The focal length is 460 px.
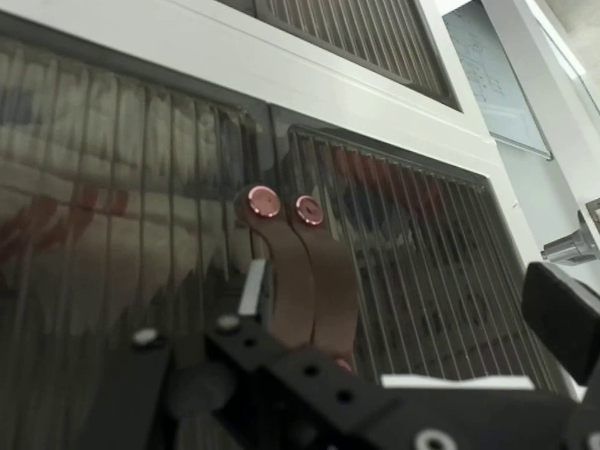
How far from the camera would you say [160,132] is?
20.4cm

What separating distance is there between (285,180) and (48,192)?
0.11 meters

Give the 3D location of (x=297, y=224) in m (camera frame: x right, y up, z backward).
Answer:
(-0.001, 0.000, -0.201)

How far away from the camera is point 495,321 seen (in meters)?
0.28

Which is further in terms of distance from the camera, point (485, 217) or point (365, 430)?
point (485, 217)

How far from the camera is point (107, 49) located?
0.20 m

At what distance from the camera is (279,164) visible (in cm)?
23.5

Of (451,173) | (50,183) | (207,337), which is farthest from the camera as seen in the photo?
(451,173)

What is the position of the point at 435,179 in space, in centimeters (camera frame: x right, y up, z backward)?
(9.2, 3.1, -31.1)

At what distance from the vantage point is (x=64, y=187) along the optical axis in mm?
171

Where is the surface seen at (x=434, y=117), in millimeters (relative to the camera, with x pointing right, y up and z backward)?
(101, 81, -343)

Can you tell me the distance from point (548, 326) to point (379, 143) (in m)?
0.17

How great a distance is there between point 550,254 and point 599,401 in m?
0.68

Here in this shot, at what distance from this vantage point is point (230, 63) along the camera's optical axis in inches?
9.56

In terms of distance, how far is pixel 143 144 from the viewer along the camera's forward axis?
0.20 m

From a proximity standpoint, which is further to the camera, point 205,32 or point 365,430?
point 205,32

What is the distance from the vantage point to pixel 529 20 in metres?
0.74

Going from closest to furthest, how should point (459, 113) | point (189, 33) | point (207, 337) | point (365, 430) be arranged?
1. point (365, 430)
2. point (207, 337)
3. point (189, 33)
4. point (459, 113)

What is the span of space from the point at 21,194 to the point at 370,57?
25.5cm

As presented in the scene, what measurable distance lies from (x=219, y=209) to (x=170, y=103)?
0.181 feet

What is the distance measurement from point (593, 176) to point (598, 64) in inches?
61.66

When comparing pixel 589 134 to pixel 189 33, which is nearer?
pixel 189 33

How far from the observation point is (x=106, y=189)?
18.0 cm
